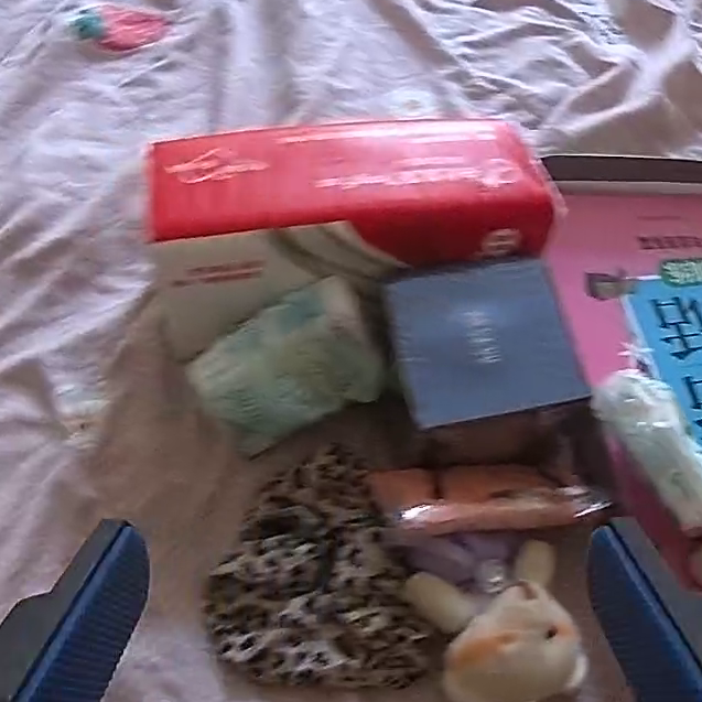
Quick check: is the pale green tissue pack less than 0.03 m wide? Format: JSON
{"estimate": false}
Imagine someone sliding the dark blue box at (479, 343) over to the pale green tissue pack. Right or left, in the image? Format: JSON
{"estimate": "left"}
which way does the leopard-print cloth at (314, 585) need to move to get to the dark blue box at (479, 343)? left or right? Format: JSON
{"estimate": "right"}
